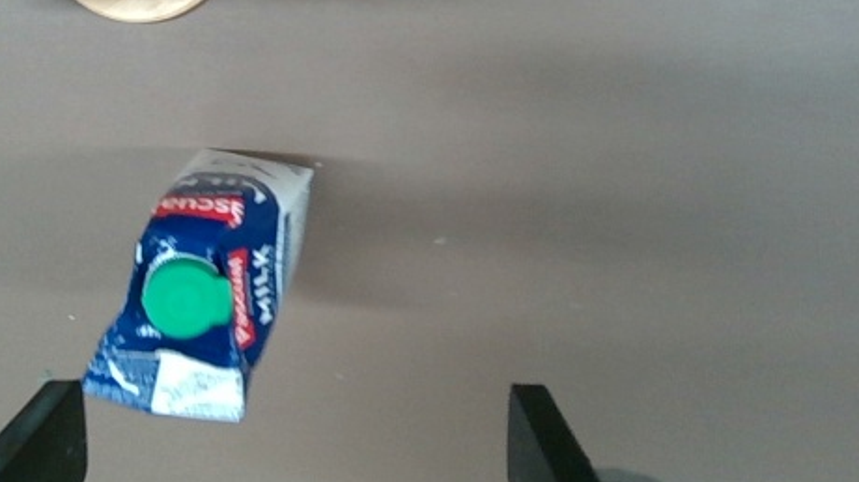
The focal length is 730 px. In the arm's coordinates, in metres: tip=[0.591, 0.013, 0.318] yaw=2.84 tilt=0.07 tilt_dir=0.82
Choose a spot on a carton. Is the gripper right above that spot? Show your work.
Carton: at (202, 292)
Going straight down, the gripper lands at: (341, 173)
Error right in the image ≈ -0.051 m
Error up in the image ≈ -0.014 m
Image right, in the arm's axes = (cos(yaw), sin(yaw)) = (cos(2.84), sin(2.84)) = (-0.955, 0.297)
Image up, in the arm's axes = (-sin(yaw), cos(yaw)) = (-0.297, -0.955)
Move = error right * image right + error up * image up = -0.051 * (-0.955, 0.297) + (-0.014) * (-0.297, -0.955) = (0.053, -0.002) m
Goal = tip + move = (0.591, 0.013) + (0.053, -0.002) = (0.644, 0.011) m
Length of the move = sqrt(0.053^2 + (-0.002)^2) = 0.053 m
Lined up (within 0.02 m)? 0.053 >= 0.02, so no
